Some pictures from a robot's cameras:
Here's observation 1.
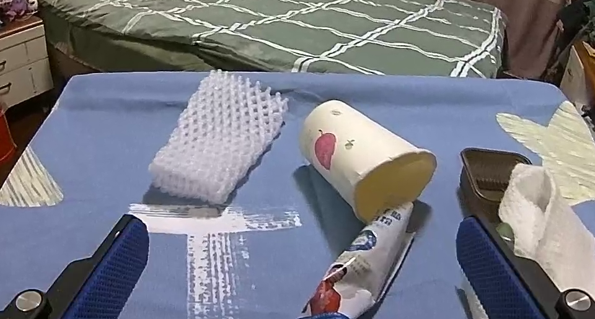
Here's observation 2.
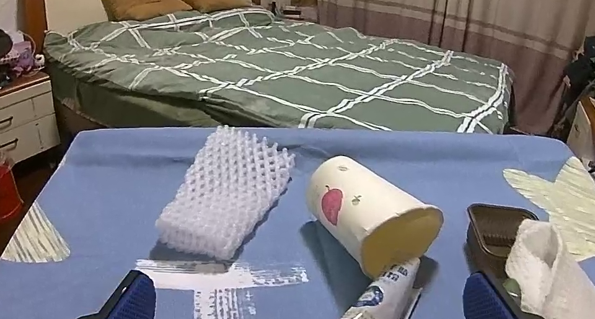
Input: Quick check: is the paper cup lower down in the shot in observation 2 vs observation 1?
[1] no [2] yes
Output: 2
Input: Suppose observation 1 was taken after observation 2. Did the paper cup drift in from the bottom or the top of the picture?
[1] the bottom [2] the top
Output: 1
